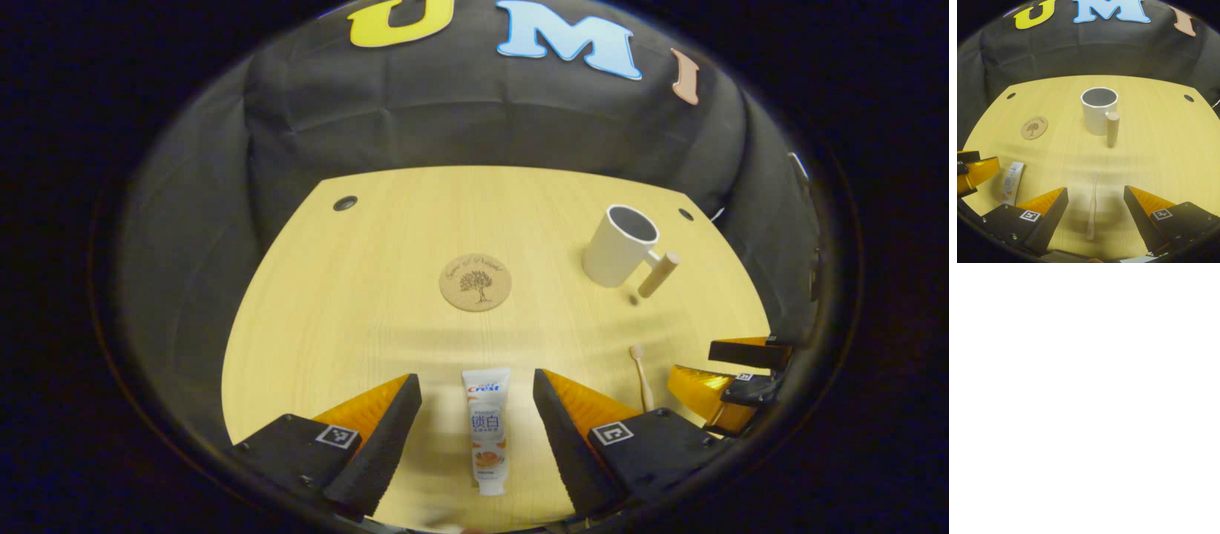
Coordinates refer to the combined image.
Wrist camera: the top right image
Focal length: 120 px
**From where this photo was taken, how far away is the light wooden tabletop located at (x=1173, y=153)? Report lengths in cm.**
23 centimeters

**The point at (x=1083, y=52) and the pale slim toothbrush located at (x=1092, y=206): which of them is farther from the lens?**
The point at (x=1083, y=52)

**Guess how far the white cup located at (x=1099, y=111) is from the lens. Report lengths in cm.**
22 centimeters

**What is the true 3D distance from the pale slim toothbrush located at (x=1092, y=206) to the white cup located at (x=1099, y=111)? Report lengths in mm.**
213 millimeters

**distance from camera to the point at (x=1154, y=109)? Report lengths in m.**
0.34 meters

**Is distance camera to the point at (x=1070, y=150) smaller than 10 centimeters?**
No

